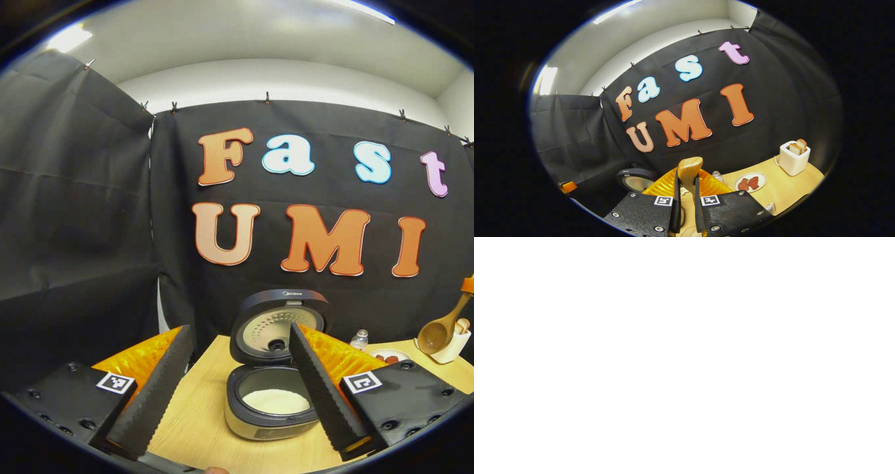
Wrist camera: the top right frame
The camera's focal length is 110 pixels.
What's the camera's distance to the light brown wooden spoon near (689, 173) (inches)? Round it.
4 inches
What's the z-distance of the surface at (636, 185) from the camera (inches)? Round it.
14 inches
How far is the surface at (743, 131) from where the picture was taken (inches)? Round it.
25 inches
